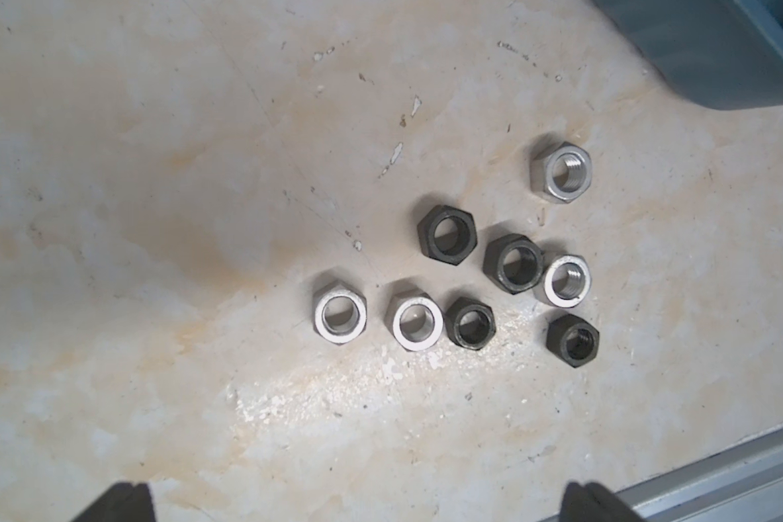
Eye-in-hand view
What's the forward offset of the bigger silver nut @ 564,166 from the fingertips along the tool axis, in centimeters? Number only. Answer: 14.2
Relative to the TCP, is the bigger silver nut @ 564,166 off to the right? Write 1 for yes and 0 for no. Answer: 1
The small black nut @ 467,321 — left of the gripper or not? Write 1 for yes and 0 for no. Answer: 0
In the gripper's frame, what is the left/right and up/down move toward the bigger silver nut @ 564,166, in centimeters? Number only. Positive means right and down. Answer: [10.5, -2.4]
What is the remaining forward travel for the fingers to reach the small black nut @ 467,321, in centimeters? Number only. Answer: 11.2
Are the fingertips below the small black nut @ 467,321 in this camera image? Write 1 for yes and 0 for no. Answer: 1
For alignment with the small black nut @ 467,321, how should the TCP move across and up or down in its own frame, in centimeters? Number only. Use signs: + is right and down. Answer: [5.9, 3.9]
